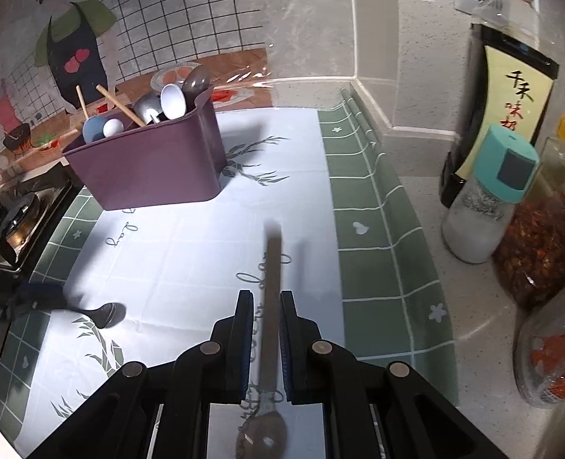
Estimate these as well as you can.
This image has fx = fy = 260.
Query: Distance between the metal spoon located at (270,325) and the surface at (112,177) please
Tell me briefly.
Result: 9.2 inches
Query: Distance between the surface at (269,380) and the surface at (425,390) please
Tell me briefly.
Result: 4.8 inches
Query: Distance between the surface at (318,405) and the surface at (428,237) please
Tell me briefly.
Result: 7.0 inches
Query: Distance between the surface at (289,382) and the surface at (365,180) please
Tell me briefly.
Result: 9.5 inches
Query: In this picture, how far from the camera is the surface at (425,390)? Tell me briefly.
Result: Roughly 2.1 inches from the viewpoint.
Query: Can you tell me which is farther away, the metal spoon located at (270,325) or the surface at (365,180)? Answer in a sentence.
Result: It would be the surface at (365,180).
